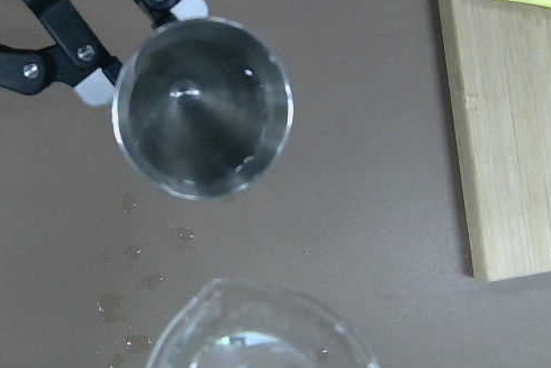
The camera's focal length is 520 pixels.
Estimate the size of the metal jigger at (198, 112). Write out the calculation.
Actual span ≈ 4.5 cm
Opposite edges: (139, 172), (265, 46)
Span in pixels = √((265 - 139)² + (172 - 46)²) = 178 px
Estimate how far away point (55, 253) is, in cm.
37.5
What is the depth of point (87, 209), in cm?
38.0
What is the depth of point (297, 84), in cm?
41.0
